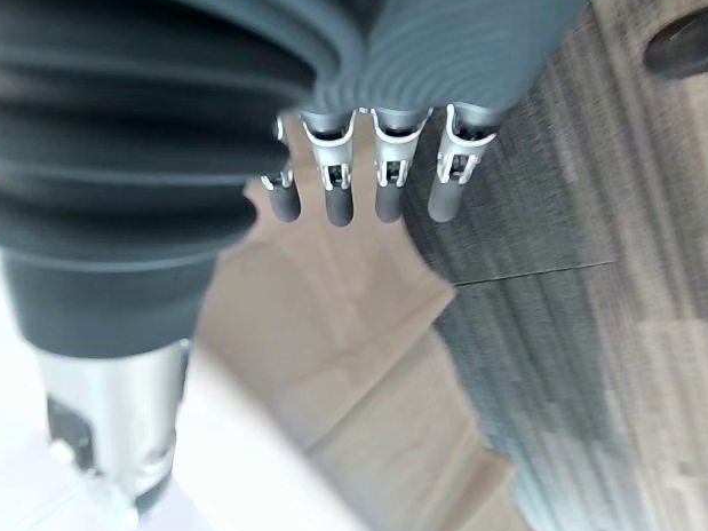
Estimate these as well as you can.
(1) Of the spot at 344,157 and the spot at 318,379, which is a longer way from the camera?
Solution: The spot at 318,379 is farther.
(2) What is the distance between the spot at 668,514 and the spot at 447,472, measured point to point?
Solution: It's about 639 millimeters.
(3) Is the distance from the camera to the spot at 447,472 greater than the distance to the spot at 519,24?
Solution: yep
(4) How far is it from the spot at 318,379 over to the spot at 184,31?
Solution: I get 366 millimeters.
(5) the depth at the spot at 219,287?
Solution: I'd say 342 millimeters.
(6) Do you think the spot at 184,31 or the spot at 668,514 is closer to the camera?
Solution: The spot at 184,31, I think.
